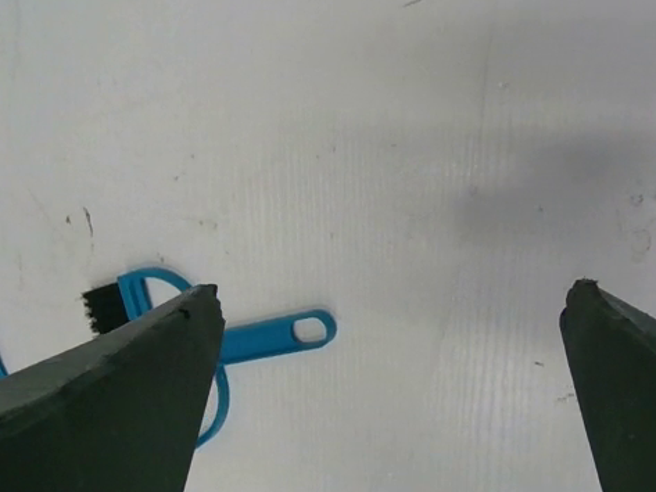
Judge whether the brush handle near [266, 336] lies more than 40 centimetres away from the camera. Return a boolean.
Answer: false
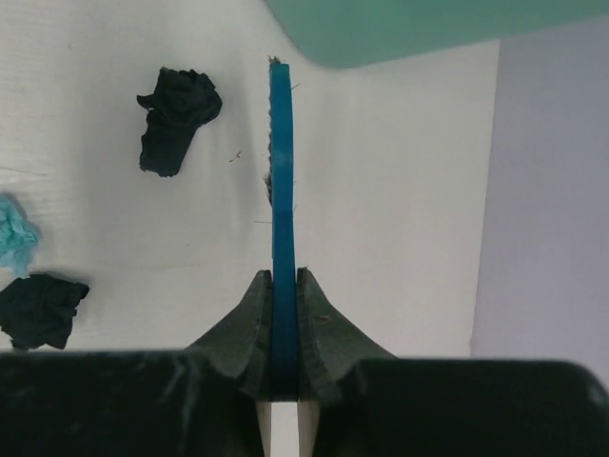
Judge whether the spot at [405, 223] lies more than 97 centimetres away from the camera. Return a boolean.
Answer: false
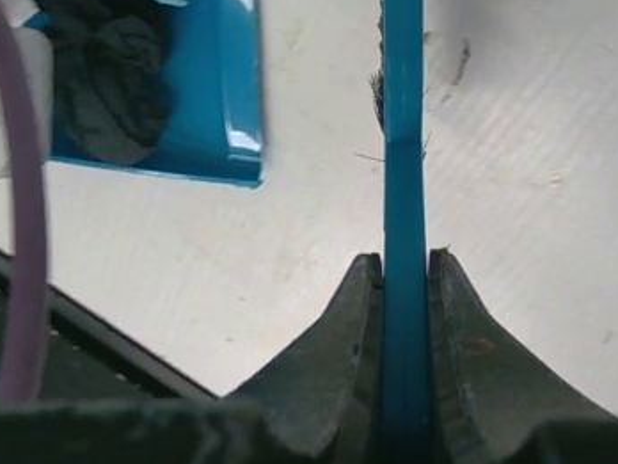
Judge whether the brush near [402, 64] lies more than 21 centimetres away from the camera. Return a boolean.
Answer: false
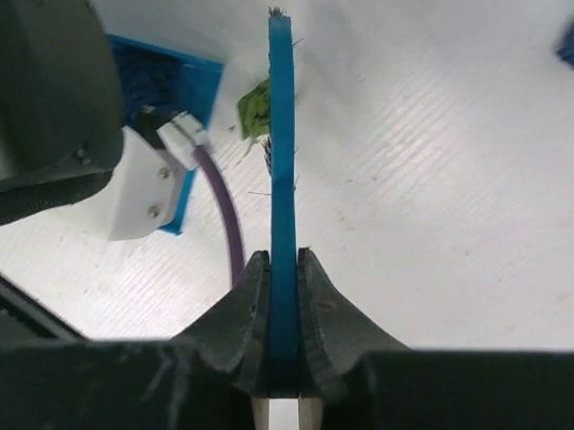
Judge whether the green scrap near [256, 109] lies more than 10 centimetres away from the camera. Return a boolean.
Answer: true
